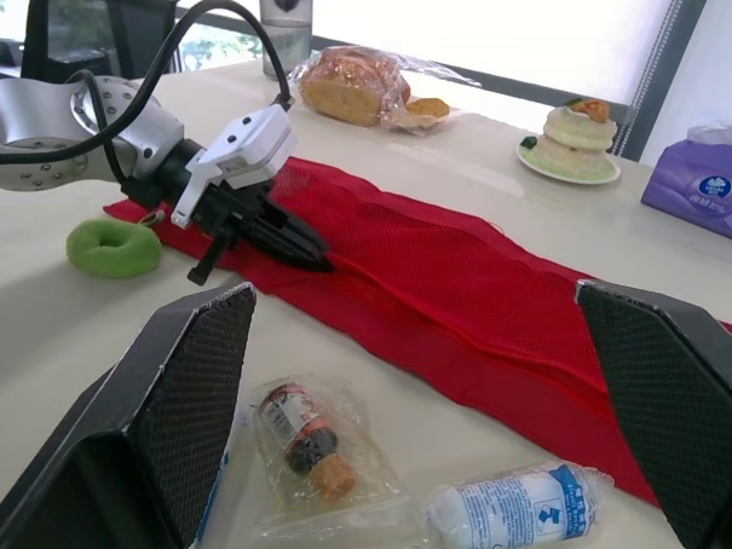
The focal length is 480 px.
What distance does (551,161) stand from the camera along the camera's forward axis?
519 mm

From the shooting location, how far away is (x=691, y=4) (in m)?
0.608

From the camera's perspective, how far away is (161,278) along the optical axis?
341mm

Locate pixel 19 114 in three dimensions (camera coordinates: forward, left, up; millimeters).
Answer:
(273, 204, 94)

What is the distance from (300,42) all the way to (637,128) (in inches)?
20.74

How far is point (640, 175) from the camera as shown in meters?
0.555

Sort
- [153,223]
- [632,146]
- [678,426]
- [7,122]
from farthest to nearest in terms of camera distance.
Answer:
[632,146] → [153,223] → [7,122] → [678,426]

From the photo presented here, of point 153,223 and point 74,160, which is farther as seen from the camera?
point 153,223

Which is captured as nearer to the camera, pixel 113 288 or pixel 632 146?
pixel 113 288

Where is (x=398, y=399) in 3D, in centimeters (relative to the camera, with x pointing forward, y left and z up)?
(26.8, -1.9, -7.1)

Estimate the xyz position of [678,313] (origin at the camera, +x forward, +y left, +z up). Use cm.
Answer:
(7.3, -4.9, -0.6)

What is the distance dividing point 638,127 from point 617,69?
0.301ft

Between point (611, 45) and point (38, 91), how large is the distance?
2.383ft

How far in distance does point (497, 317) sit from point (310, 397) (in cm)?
14.1

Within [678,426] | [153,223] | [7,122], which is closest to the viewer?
[678,426]

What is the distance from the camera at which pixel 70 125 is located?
11.33 inches

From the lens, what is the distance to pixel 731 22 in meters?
0.599

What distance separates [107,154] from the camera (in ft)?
0.982

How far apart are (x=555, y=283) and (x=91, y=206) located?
0.388 m

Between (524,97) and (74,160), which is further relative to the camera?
(524,97)

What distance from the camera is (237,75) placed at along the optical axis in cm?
75.7

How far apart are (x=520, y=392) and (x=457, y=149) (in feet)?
1.240

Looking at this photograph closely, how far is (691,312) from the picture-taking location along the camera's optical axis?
7.3 cm
